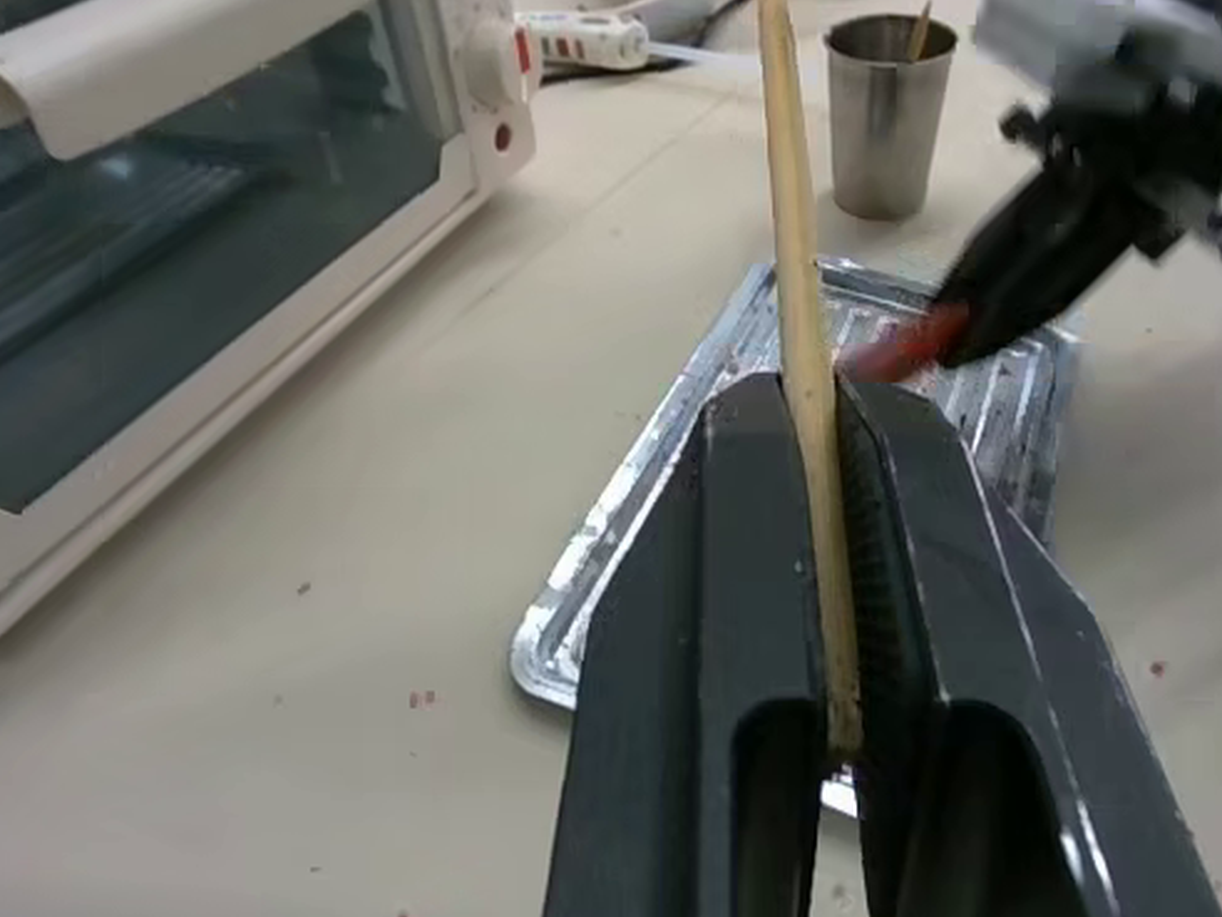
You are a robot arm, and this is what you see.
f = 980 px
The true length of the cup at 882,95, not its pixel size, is 4 inches.
